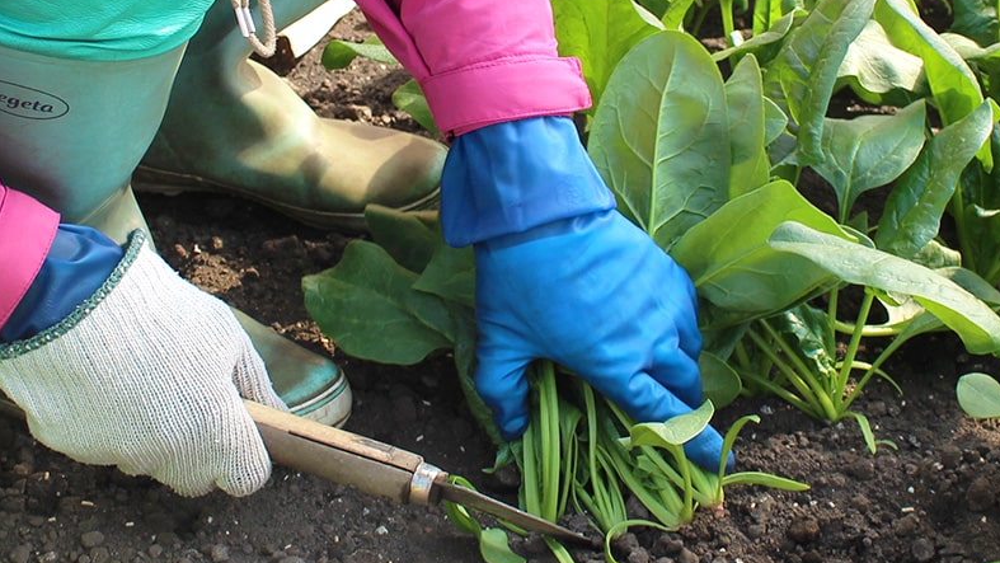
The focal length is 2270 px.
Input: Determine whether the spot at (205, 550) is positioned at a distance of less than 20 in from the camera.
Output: Nope
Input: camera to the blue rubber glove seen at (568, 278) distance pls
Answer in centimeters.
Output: 119.6 cm
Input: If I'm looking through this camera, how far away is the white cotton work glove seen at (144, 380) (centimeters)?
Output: 110.4 cm
